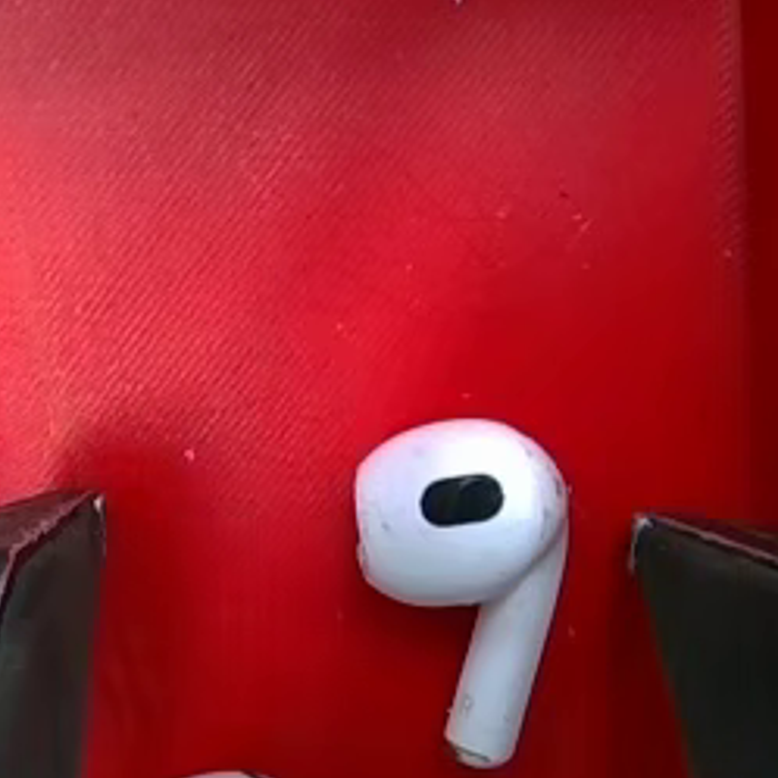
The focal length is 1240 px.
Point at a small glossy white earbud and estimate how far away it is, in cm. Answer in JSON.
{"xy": [463, 507], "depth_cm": 10.2}
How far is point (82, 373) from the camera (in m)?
0.110
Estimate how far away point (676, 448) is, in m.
0.110
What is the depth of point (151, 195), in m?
0.106
